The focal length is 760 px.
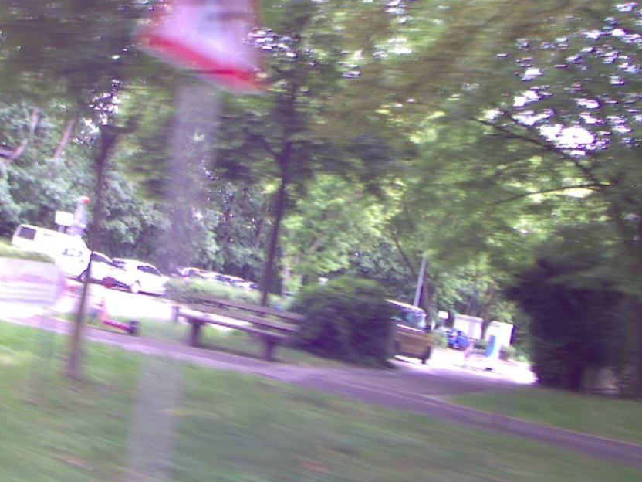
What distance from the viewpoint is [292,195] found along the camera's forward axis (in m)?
18.2

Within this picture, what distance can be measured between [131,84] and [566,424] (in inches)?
307

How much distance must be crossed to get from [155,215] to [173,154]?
39.6 meters

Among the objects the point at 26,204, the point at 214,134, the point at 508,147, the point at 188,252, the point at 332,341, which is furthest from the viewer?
the point at 188,252

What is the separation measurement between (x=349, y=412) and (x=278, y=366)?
372 cm

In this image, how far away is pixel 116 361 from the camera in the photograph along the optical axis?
9.52 m

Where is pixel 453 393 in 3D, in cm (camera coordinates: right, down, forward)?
(237, 272, 1473)

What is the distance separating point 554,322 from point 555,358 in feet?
3.96

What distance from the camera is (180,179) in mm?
16850

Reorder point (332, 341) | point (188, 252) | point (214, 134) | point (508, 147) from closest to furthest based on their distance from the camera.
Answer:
point (214, 134) → point (332, 341) → point (508, 147) → point (188, 252)

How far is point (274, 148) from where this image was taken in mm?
18610

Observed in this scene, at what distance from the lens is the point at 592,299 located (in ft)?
75.9

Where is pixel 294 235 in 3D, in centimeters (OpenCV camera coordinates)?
(-139, -26, 3794)

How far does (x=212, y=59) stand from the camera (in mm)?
3290

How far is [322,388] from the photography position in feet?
35.5

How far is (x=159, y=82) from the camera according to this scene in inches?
326

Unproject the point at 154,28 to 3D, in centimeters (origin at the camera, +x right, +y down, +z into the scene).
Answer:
(-61, -75, 273)

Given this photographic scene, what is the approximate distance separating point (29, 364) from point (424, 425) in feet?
15.0

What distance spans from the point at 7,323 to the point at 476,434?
7146 millimetres

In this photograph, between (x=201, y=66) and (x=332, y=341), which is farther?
(x=332, y=341)

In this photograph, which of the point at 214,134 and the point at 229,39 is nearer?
the point at 229,39

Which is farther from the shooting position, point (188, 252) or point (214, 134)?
point (188, 252)

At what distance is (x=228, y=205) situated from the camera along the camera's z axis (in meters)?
63.9
